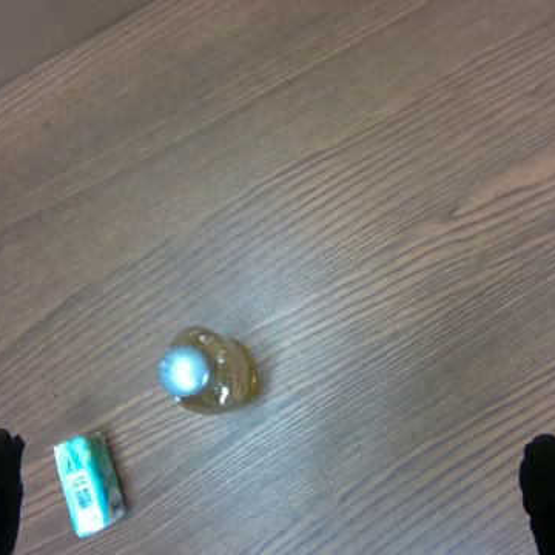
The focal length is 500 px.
If you cut the photo vertically between the teal packet at pixel [84, 464] and the bottle at pixel [207, 375], would the bottle at pixel [207, 375] be on the left-hand piece? -> no
Someone named the side of the bottle at pixel [207, 375] that the teal packet at pixel [84, 464] is on and got it right. Which side did they name, right or left? -> left
